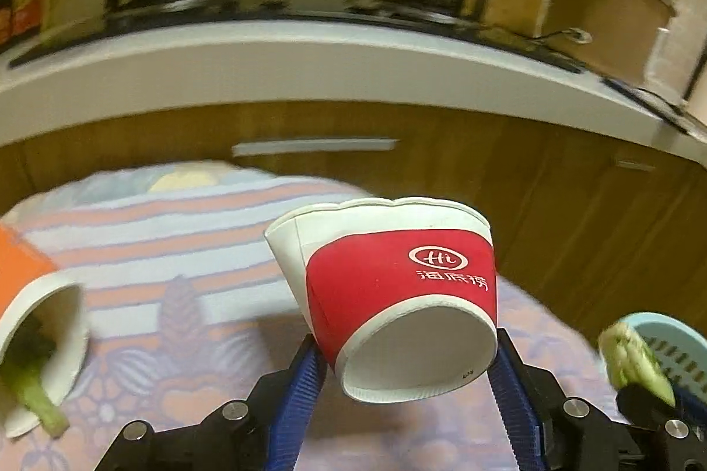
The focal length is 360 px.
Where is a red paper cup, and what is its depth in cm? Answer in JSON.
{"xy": [393, 282], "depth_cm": 9.8}
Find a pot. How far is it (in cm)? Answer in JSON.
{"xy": [606, 19], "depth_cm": 47.2}
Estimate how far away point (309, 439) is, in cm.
14.2
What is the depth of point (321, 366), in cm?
11.1
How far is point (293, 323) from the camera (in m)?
0.18
